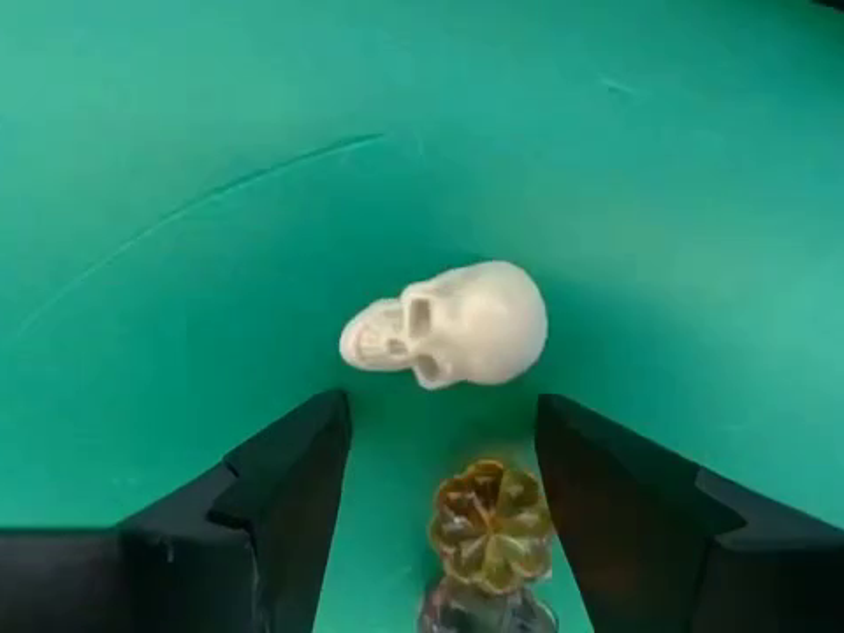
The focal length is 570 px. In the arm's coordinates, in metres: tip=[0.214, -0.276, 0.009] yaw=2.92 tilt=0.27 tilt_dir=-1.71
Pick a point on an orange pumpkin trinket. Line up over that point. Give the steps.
Orange pumpkin trinket: at (489, 521)
Going straight down, the gripper lands at: (443, 416)
Offset right in the picture ≈ 0.008 m
Offset up in the picture ≈ -0.017 m
Picture right, in the arm's axes = (cos(yaw), sin(yaw)) = (cos(2.92), sin(2.92)) = (-0.976, 0.220)
Picture up, in the arm's axes = (-sin(yaw), cos(yaw)) = (-0.220, -0.976)
Move = offset right × picture right + offset up × picture up = 0.008 × (-0.976, 0.220) + (-0.017) × (-0.220, -0.976) = (-0.004, 0.018) m
New position = tip + move = (0.214, -0.276) + (-0.004, 0.018) = (0.210, -0.258) m
Length of the move = √((-0.004)² + 0.018²) = 0.018 m
Lined up before the move (within 0.02 m)? 0.018 < 0.02, so yes
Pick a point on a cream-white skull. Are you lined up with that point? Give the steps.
Cream-white skull: at (452, 326)
Going straight down, the gripper lands at: (443, 416)
Offset right in the picture ≈ 0.001 m
Offset up in the picture ≈ 0.019 m
Picture right, in the arm's axes = (cos(yaw), sin(yaw)) = (cos(2.92), sin(2.92)) = (-0.976, 0.220)
Picture up, in the arm's axes = (-sin(yaw), cos(yaw)) = (-0.220, -0.976)
Move = offset right × picture right + offset up × picture up = 0.001 × (-0.976, 0.220) + 0.019 × (-0.220, -0.976) = (-0.005, -0.018) m
New position = tip + move = (0.214, -0.276) + (-0.005, -0.018) = (0.209, -0.294) m
Length of the move = √((-0.005)² + (-0.018)²) = 0.019 m
Lined up (within 0.02 m)? 0.019 < 0.02, so yes
